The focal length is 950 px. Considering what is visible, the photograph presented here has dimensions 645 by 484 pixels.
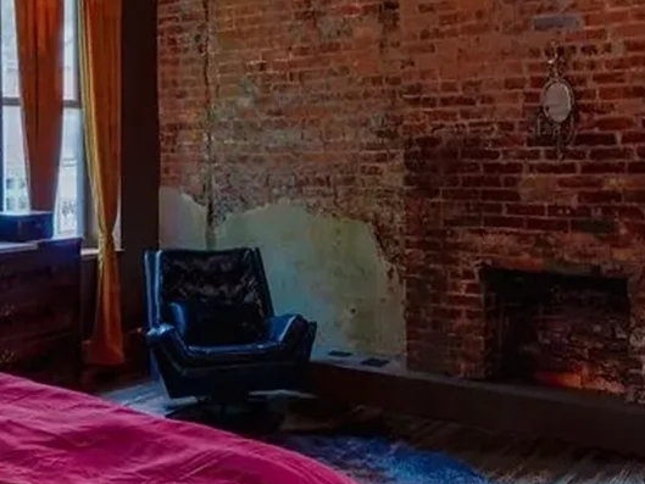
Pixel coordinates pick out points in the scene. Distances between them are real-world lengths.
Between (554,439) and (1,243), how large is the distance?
293 centimetres

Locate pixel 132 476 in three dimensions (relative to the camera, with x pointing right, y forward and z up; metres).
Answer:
(-0.37, 1.84, -0.44)

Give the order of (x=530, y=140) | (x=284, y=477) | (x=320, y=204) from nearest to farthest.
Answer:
1. (x=284, y=477)
2. (x=530, y=140)
3. (x=320, y=204)

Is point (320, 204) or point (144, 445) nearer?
point (144, 445)

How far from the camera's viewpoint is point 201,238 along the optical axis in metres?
6.17

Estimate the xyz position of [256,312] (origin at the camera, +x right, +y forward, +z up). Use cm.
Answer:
(-37, 523, -38)

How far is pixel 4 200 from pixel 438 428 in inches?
108

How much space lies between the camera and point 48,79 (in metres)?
5.41

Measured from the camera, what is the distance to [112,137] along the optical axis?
5921 millimetres

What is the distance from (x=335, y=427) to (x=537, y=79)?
77.0 inches

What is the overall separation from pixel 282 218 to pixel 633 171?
86.0 inches

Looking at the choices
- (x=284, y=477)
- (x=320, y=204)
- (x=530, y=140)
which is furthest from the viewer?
(x=320, y=204)

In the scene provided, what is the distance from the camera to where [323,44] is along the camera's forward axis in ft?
18.1

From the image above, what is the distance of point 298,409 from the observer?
5.09 meters

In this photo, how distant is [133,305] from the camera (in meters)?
6.26

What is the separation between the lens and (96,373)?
5.76 meters

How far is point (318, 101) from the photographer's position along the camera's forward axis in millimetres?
5584

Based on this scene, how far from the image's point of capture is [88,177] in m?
5.93

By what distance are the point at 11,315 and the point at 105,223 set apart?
1.14m

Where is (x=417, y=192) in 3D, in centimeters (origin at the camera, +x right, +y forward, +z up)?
(50, 506, 27)

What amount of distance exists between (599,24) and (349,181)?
1.72 m

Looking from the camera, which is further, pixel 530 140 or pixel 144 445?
pixel 530 140
